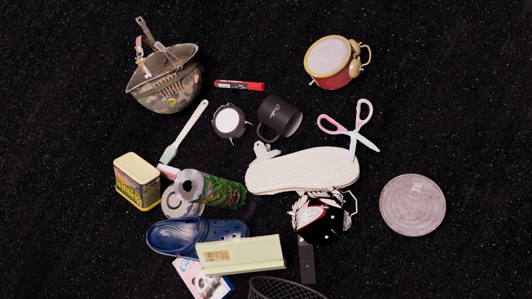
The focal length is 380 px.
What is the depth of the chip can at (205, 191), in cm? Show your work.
Opposite edges: (174, 183), (246, 194)
Physical span across the view ≈ 16.9 cm
Apparent span = √((246 - 174)² + (194 - 183)²) = 73 px
Depth = focal length × physical span / apparent span = 380 × 16.9 / 73 = 88.0 cm
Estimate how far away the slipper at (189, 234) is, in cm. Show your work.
Opposite edges: (149, 227), (249, 236)
Physical span across the view ≈ 23.9 cm
Apparent span = √((249 - 149)² + (236 - 227)²) = 100 px
Depth = focal length × physical span / apparent span = 380 × 23.9 / 100 = 90.8 cm
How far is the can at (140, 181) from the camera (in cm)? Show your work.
Opposite edges: (136, 154), (136, 207)
Physical span across the view ≈ 14.3 cm
Apparent span = 207 - 154 = 53 px
Depth = focal length × physical span / apparent span = 380 × 14.3 / 53 = 102.5 cm
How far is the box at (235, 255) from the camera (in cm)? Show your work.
Opposite edges: (199, 259), (282, 250)
Physical span across the view ≈ 18.7 cm
Apparent span = √((282 - 199)² + (259 - 250)²) = 83 px
Depth = focal length × physical span / apparent span = 380 × 18.7 / 83 = 85.6 cm
